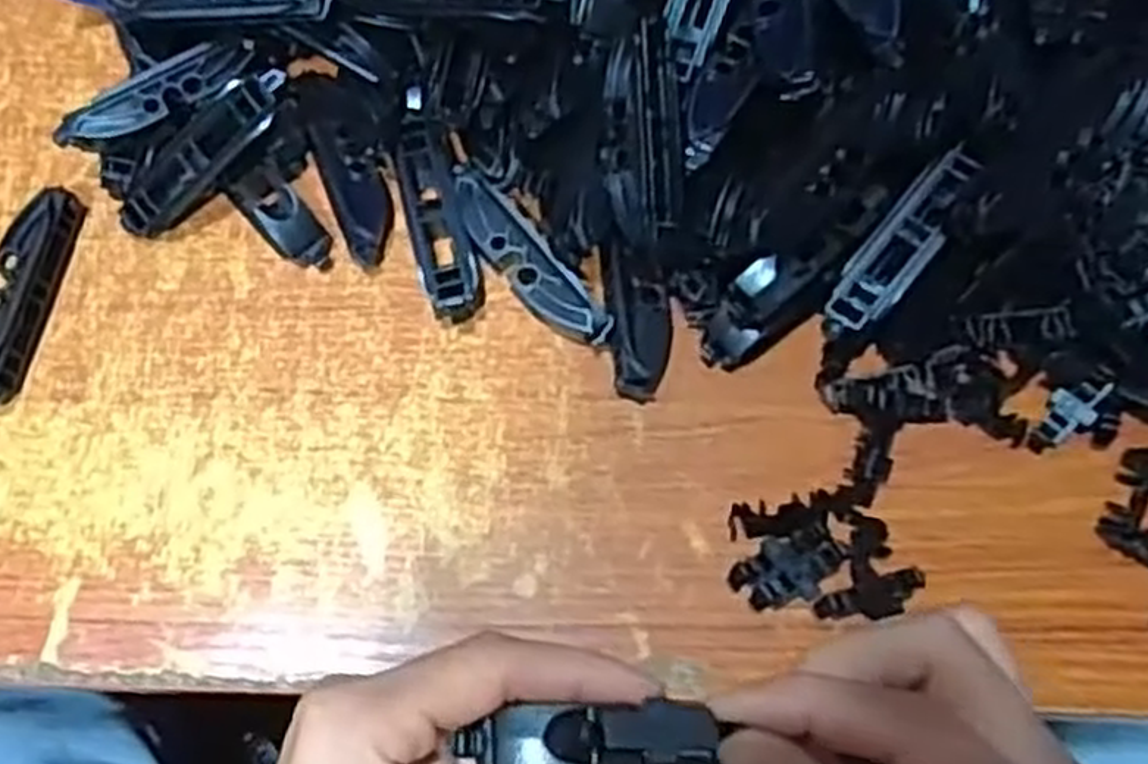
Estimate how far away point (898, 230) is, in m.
0.35
